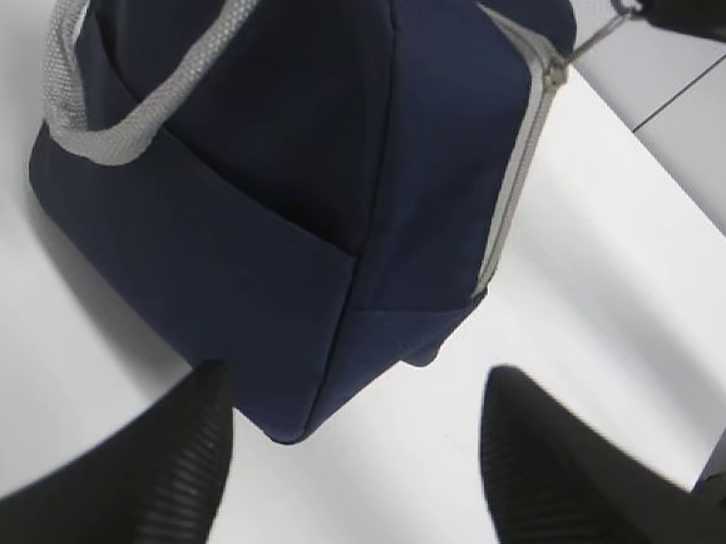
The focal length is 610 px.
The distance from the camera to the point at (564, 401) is 446 millimeters.
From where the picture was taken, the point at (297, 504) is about 333 millimeters away.
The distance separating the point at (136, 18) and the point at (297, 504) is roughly 247 millimeters.
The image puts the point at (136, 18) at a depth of 231 millimeters.
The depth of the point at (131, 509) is 68 millimeters.
